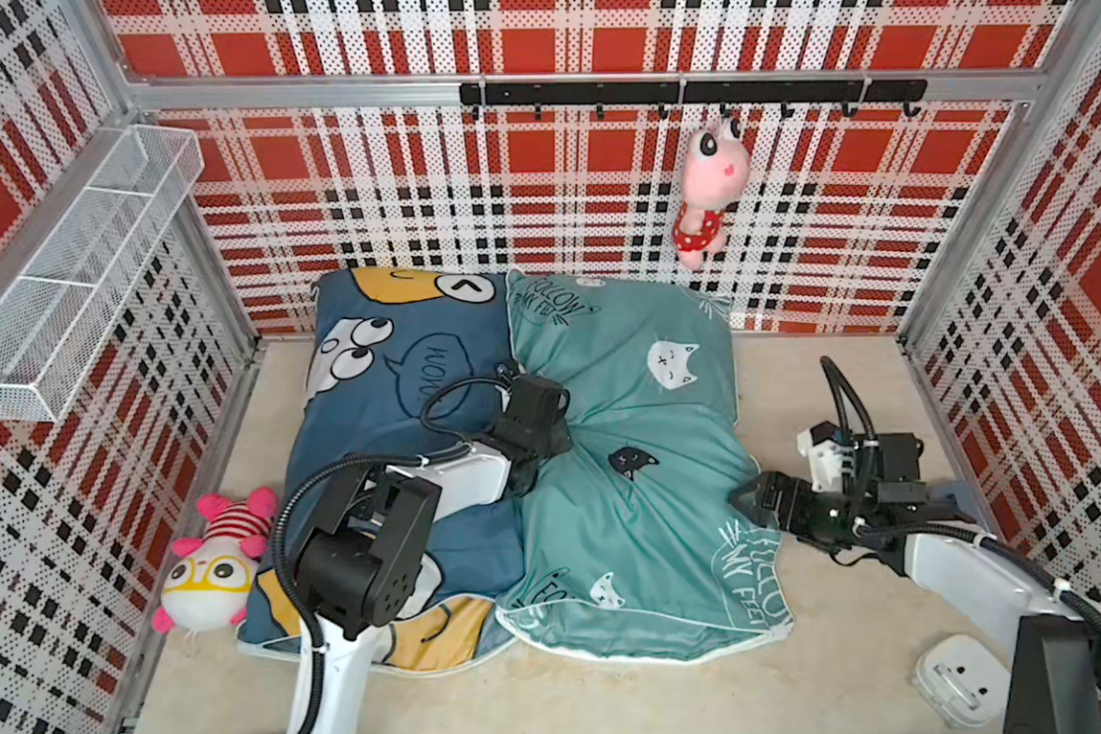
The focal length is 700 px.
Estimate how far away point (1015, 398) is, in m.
1.008
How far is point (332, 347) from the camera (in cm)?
103.4
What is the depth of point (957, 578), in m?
0.579
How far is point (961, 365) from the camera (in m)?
1.139
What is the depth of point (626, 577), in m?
0.904
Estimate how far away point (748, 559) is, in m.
0.908
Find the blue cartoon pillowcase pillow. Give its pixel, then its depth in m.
(401, 361), 0.996 m
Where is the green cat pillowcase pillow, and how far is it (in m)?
(639, 541), 0.908 m
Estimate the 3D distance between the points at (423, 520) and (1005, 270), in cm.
94.0
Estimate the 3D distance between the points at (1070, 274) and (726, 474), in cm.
50.5
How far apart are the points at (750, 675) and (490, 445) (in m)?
0.434
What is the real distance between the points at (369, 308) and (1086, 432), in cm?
98.2
